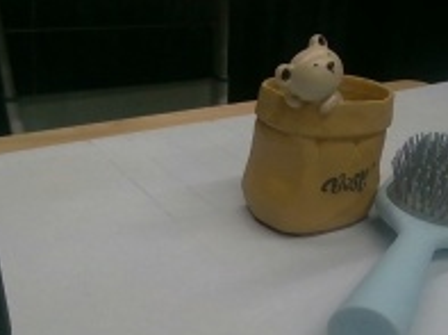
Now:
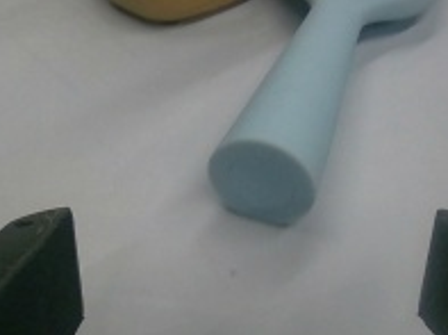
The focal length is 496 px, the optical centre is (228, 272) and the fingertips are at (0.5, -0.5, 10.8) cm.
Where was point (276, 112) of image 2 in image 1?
[378, 292]
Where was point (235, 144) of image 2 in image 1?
[348, 309]
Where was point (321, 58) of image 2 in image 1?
[407, 264]
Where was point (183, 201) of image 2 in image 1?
out of view
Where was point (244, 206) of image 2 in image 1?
out of view
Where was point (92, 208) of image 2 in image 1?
out of view
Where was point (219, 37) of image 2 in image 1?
[329, 247]
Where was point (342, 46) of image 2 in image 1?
[422, 259]
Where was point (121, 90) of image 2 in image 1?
[260, 273]
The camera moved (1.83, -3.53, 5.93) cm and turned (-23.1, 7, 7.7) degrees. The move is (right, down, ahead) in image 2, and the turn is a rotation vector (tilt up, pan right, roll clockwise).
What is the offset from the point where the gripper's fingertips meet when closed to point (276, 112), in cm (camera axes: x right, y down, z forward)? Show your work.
In image 1: (378, 292)
Lens distortion: small
Without the rotation = (378, 292) rotated by (23.1, -7, -7.7) degrees = (309, 69)
Disparity in y = 69 − 112 = -43 px
Pixels from centre = 69 − 272 = -203 px
Depth = (focal length × move down − pixels from centre × move ahead) / disparity = (496 × (-3.53) − (-203) × 5.93) / (-43) = (-1750.88 − (-1203.79)) / (-43) = -547.09 / (-43) = 12.7 cm
Right of the camera = (x − centre x) × depth / focal length = (276 − 228) × 12.7 / 496 = 1.2 cm
Down from the camera = (y − centre y) × depth / focal length = (112 − 272) × 12.7 / 496 = -4.1 cm
Offset = (right, down, depth) − fingertips = (1.2, -4.1, 12.7) − (0.5, -0.5, 10.8) = (0.7, -3.6, 1.9) cm
Between the fingers? no
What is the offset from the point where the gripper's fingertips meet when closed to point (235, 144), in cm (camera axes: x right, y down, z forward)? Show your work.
In image 1: (348, 309)
Lens distortion: small
Without the rotation = (348, 309) rotated by (23.1, -7, -7.7) degrees = (280, 91)
Disparity in y = 91 − 144 = -53 px
Pixels from centre = 91 − 272 = -181 px
Depth = (focal length × move down − pixels from centre × move ahead) / disparity = (496 × (-3.53) − (-181) × 5.93) / (-53) = (-1750.88 − (-1073.33)) / (-53) = -677.55 / (-53) = 12.8 cm
Right of the camera = (x − centre x) × depth / focal length = (235 − 228) × 12.8 / 496 = 0.2 cm
Down from the camera = (y − centre y) × depth / focal length = (144 − 272) × 12.8 / 496 = -3.3 cm
Offset = (right, down, depth) − fingertips = (0.2, -3.3, 12.8) − (0.5, -0.5, 10.8) = (-0.3, -2.8, 2.0) cm
Between the fingers? no
